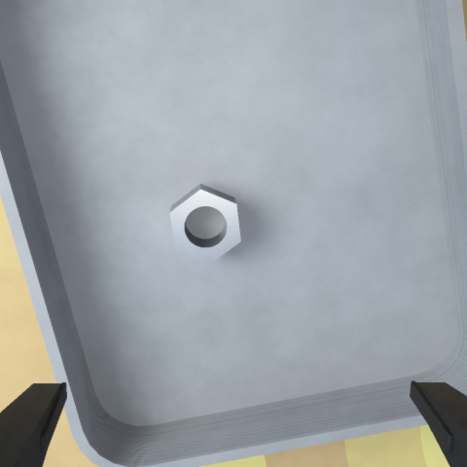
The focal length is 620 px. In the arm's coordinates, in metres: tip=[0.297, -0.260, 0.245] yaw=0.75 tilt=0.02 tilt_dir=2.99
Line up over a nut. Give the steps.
Nut: at (200, 244)
Where the gripper would land: (215, 208)
Error right in the picture ≈ -0.009 m
Error up in the picture ≈ -0.019 m
Picture right, in the arm's axes = (cos(yaw), sin(yaw)) = (cos(0.75), sin(0.75)) = (0.732, 0.682)
Picture up, in the arm's axes = (-sin(yaw), cos(yaw)) = (-0.682, 0.732)
Move = error right × picture right + error up × picture up = -0.009 × (0.732, 0.682) + (-0.019) × (-0.682, 0.732) = (0.006, -0.020) m
Target = tip + move = (0.297, -0.260) + (0.006, -0.020) = (0.303, -0.280) m
Distance to move = √(0.006² + (-0.020)²) = 0.021 m
Already lined up (within 0.02 m)? 0.021 ≥ 0.02, so no
